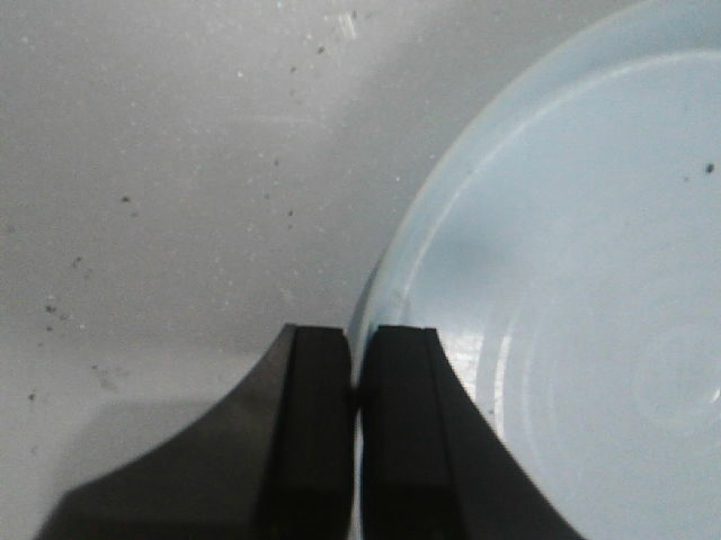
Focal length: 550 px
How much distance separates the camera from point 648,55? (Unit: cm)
Point 648,55 sits about 12.7 cm away.
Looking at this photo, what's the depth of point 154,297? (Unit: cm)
Approximately 12.4 cm.
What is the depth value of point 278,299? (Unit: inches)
That's 5.0 in.
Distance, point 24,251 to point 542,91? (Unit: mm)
119 mm
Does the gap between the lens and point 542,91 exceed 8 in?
nope
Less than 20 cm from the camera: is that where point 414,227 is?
yep
